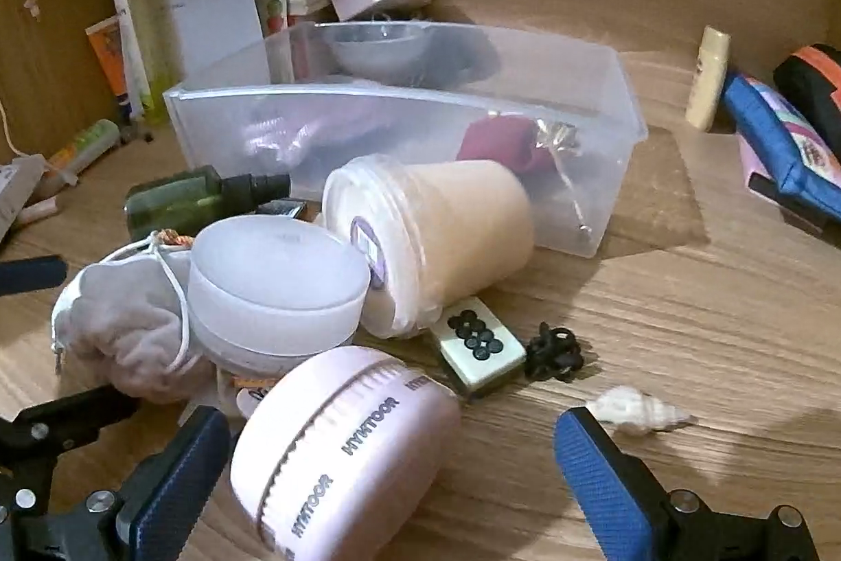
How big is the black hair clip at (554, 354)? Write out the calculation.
True span ≈ 1.9 cm
Edge pixels: (554, 327), (554, 378)
Span in the image = 378 - 327 = 51 px
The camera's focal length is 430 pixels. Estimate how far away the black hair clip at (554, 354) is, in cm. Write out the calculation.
Depth = focal length × true span / span in the image = 430 × 1.9 / 51 = 16.0 cm
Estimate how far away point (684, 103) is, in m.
0.322
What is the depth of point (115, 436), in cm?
14.6
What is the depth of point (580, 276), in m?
0.188
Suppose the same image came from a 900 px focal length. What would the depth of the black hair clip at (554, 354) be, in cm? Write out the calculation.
Depth = focal length × true span / span in the image = 900 × 1.9 / 51 = 33.5 cm
